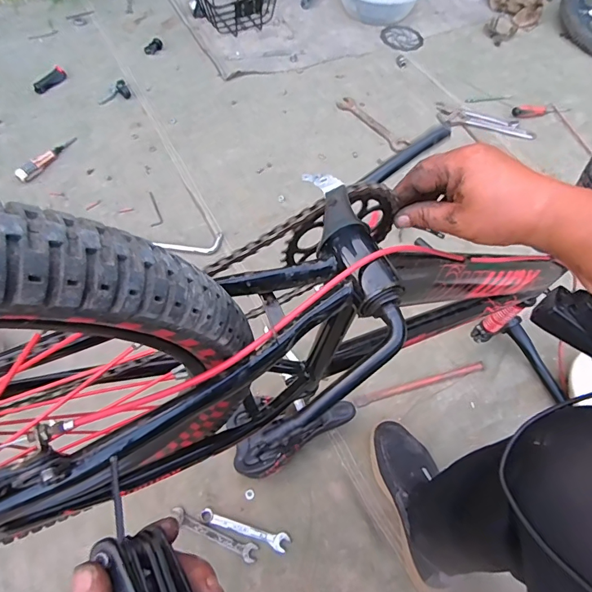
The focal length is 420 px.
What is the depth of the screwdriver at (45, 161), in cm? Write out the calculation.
Opposite edges: (17, 179), (76, 138)
Actual size across the line of sight ≈ 18.1 cm
Size in the image = sqrt((76 - 17)^2 + (179 - 138)^2) = 72 px
Distance from the camera = focal length * actual size / size in the image = 420 * 18.1 / 72 = 105.6 cm
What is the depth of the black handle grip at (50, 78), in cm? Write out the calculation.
Opposite edges: (35, 92), (64, 69)
Actual size across the line of sight ≈ 10.6 cm
Size in the image = sqrt((64 - 35)^2 + (92 - 69)^2) = 37 px
Distance from the camera = focal length * actual size / size in the image = 420 * 10.6 / 37 = 120.3 cm
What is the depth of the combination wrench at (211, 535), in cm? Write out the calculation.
Opposite edges: (171, 510), (255, 556)
Actual size across the line of sight ≈ 16.0 cm
Size in the image = sqrt((255 - 171)^2 + (556 - 510)^2) = 96 px
Distance from the camera = focal length * actual size / size in the image = 420 * 16.0 / 96 = 70.0 cm
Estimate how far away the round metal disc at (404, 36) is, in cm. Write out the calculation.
Opposite edges: (380, 34), (423, 42)
Actual size across the line of sight ≈ 16.0 cm
Size in the image = sqrt((423 - 380)^2 + (42 - 34)^2) = 44 px
Distance from the camera = focal length * actual size / size in the image = 420 * 16.0 / 44 = 152.7 cm
